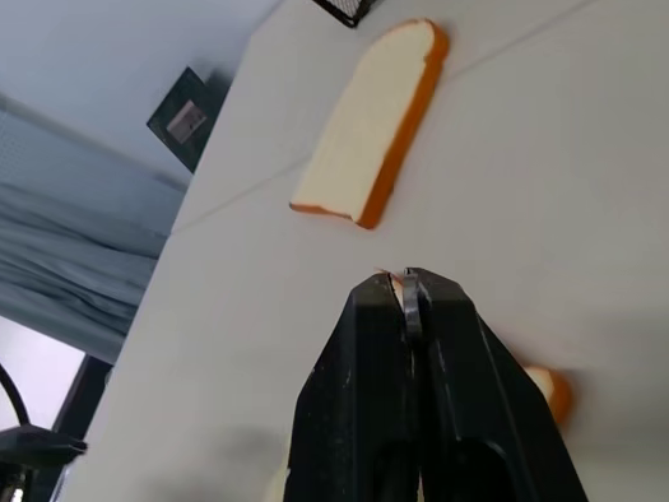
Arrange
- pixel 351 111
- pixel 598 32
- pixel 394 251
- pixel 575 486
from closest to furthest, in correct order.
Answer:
pixel 575 486 → pixel 598 32 → pixel 394 251 → pixel 351 111

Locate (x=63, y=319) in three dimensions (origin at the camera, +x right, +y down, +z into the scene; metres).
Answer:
(-0.721, 0.182, 1.349)

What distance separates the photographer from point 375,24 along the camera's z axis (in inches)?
16.25

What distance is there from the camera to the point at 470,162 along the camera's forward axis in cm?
23.2

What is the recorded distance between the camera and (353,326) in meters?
0.076

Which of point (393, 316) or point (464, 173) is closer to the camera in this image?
point (393, 316)

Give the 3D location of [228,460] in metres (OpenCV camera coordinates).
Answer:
(-0.063, 0.125, 0.303)

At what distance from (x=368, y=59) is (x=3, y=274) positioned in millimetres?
1347

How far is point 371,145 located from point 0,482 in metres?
0.263

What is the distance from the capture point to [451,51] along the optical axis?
290 millimetres

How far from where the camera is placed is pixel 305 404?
6.9 centimetres

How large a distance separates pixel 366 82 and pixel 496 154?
151 millimetres

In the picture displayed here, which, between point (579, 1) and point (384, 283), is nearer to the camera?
point (384, 283)

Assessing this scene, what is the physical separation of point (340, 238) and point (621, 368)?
0.189 meters

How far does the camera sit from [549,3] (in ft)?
0.764

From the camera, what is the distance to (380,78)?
32.6 centimetres

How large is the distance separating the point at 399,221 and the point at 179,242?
1.536ft

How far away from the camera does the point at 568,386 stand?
146 mm

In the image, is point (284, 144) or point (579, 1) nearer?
point (579, 1)

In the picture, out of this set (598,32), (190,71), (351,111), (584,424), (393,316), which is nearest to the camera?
(393,316)

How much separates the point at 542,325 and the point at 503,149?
3.44 inches

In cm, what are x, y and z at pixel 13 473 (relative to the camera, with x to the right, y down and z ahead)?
(-15.8, 11.0, 25.1)

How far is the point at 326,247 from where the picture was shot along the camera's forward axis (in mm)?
316
